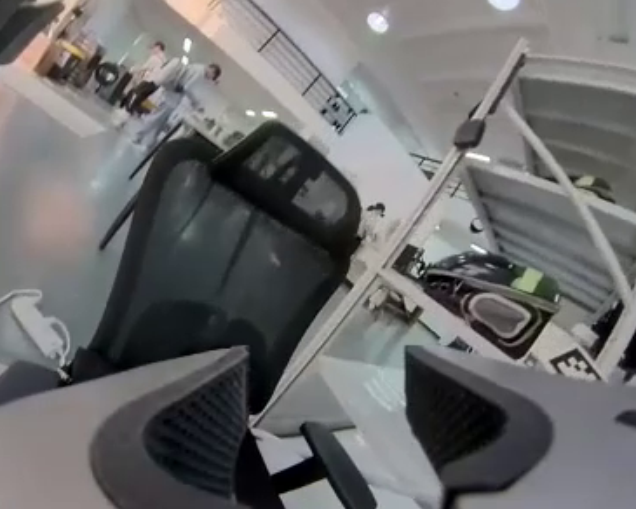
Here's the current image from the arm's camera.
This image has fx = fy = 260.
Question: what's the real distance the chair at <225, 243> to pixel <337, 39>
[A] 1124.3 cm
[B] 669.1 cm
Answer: [B] 669.1 cm

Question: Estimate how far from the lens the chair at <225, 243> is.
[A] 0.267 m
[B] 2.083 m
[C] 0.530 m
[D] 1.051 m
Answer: [C] 0.530 m

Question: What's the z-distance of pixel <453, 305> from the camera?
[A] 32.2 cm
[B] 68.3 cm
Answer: [B] 68.3 cm

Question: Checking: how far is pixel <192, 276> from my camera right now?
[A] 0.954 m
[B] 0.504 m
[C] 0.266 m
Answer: [B] 0.504 m

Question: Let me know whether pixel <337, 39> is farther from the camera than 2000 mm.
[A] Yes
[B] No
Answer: [A] Yes

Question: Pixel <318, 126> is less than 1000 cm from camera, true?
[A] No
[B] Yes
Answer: [B] Yes

